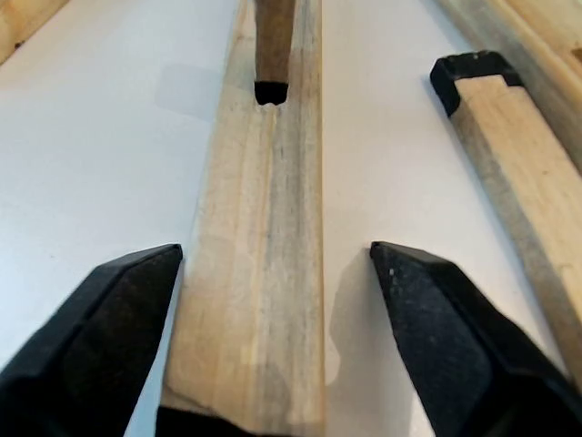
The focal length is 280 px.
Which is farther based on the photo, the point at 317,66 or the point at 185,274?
the point at 317,66

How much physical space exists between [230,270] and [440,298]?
57mm

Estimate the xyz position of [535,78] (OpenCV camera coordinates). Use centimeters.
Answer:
(10.4, -6.4, 11.2)

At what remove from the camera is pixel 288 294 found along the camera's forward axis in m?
0.081

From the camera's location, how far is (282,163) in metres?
0.100

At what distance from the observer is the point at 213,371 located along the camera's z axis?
0.073 m

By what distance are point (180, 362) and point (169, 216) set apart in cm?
5.6

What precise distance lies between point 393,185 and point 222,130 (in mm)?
71

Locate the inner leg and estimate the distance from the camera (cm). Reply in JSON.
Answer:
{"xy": [265, 246], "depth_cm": 8.8}

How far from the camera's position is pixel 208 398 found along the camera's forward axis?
70mm

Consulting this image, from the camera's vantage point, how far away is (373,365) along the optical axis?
88 millimetres

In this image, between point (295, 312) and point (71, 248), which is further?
point (71, 248)

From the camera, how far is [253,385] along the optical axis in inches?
2.81

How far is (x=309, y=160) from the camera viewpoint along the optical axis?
0.099m

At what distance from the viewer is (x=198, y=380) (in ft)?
0.236

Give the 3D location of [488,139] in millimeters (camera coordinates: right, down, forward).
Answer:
(80, -36, 107)

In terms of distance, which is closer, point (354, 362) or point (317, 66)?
point (354, 362)

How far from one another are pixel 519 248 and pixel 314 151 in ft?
0.267
